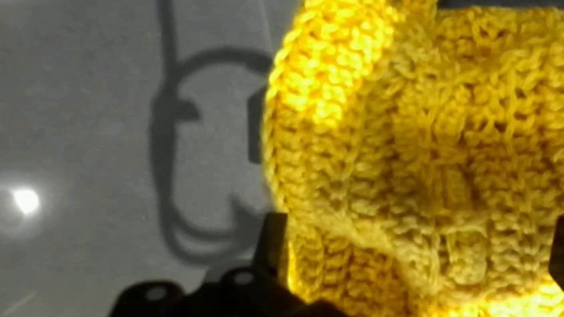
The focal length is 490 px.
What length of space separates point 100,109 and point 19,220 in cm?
8.0

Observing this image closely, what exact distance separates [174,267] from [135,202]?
38 millimetres

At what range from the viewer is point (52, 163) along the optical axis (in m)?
0.259

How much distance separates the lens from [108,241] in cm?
26.2

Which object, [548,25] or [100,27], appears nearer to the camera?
[548,25]

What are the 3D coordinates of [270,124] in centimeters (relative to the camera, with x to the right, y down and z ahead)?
(-0.4, -1.2, 17.6)

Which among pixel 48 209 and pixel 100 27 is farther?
pixel 48 209

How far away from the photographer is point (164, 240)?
25.4 centimetres

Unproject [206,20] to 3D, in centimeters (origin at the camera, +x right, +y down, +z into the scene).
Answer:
(-3.2, -6.1, 22.5)

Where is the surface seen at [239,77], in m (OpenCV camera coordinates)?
(-0.019, -0.036, 0.227)

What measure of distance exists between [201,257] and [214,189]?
0.123 ft

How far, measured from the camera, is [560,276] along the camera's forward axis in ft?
0.477

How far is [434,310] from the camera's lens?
0.555 ft

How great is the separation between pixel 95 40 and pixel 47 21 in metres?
0.024

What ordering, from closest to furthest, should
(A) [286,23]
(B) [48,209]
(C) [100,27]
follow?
(A) [286,23], (C) [100,27], (B) [48,209]

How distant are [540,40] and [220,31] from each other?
0.431 feet

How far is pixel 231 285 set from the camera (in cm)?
11.2

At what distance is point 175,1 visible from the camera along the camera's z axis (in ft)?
0.743

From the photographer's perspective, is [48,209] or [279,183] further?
[48,209]

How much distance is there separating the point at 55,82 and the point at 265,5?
0.109 metres

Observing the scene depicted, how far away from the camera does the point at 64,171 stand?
0.259 metres

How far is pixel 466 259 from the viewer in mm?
156

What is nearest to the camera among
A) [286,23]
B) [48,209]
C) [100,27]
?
[286,23]
